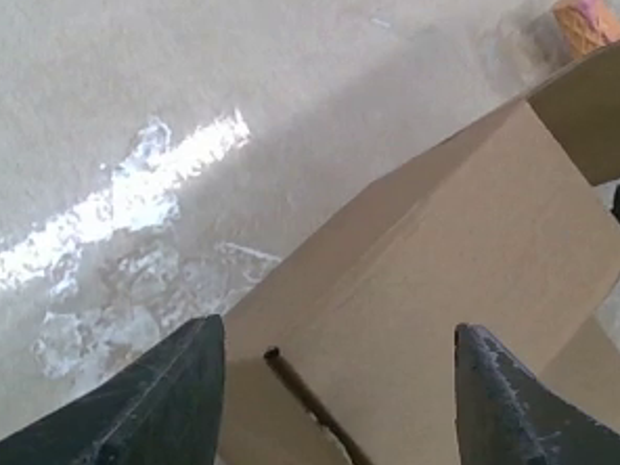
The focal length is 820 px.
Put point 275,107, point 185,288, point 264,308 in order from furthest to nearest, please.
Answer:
point 275,107 → point 185,288 → point 264,308

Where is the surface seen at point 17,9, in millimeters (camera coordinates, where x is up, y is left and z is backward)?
(74, 96, -276)

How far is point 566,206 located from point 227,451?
130 millimetres

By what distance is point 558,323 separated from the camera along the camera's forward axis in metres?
0.22

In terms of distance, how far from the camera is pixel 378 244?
0.663 feet

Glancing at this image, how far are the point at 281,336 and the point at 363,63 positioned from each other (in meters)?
0.17

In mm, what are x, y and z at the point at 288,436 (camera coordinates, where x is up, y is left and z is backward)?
(-52, 5, -211)

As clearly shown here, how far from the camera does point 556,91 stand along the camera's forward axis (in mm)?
253

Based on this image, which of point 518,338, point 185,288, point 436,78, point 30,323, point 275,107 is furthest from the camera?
point 436,78

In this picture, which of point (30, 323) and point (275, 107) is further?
point (275, 107)

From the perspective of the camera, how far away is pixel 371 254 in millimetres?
200

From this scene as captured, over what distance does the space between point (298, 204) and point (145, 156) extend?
0.190 ft

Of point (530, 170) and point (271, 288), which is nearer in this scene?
point (530, 170)

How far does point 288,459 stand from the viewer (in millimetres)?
224

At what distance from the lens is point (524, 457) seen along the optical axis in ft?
0.28

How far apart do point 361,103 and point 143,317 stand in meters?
0.12

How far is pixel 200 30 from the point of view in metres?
0.30

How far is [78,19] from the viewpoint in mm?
284

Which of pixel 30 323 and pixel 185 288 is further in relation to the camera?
pixel 185 288

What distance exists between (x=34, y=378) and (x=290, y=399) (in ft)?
0.34

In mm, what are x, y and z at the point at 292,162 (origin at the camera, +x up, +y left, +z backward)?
(26, 6, -307)

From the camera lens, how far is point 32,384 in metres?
0.26

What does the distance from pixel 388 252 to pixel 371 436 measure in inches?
1.72
